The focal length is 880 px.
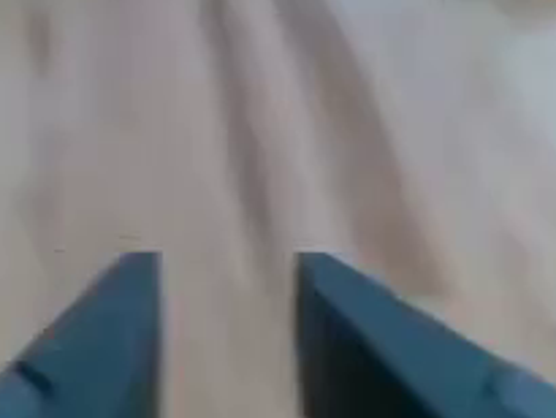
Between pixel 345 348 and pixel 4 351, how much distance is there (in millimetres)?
300

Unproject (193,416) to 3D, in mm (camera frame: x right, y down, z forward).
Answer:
(-35, 82, 357)

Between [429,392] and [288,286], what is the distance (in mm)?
332

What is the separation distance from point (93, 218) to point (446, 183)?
7.08 inches

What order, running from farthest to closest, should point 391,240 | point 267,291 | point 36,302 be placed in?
point 391,240 > point 267,291 > point 36,302

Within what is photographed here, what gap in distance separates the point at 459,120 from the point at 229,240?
0.157 metres

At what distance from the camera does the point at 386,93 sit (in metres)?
0.499

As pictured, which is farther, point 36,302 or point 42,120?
point 42,120

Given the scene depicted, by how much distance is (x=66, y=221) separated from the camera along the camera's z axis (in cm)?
40.6

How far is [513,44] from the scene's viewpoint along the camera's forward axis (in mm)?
545

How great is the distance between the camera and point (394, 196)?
0.451m

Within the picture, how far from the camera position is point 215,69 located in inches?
19.29

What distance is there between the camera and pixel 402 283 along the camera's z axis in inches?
16.44

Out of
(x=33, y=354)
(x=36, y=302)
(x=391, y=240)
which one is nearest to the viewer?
(x=33, y=354)

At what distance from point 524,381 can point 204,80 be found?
1.378ft

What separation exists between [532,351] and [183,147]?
0.188 m

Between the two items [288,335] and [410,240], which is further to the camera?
[410,240]

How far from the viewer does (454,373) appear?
0.253ft

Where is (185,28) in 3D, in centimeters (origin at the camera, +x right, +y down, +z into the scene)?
(-5.5, -10.6, 50.8)

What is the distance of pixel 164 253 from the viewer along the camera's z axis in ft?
1.328

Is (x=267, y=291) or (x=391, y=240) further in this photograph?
(x=391, y=240)

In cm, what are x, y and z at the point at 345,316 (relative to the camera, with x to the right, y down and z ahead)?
(0.6, 1.0, 8.9)

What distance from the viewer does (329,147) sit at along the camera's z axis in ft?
1.527
